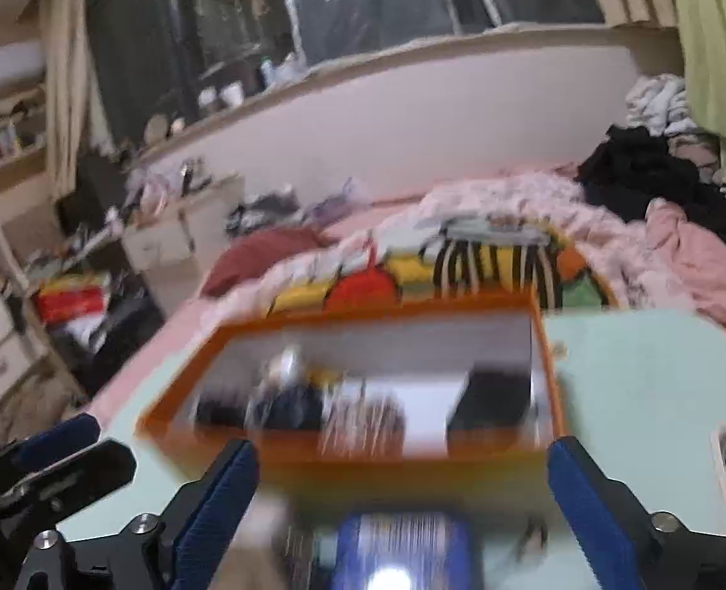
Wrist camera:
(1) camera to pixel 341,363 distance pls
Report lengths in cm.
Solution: Around 30 cm
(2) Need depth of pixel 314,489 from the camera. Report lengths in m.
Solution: Around 0.18 m
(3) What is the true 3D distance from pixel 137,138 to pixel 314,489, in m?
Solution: Around 2.06 m
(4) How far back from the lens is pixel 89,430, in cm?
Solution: Around 18 cm
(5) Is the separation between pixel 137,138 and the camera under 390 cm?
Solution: Yes
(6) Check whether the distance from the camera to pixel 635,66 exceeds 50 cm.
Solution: Yes
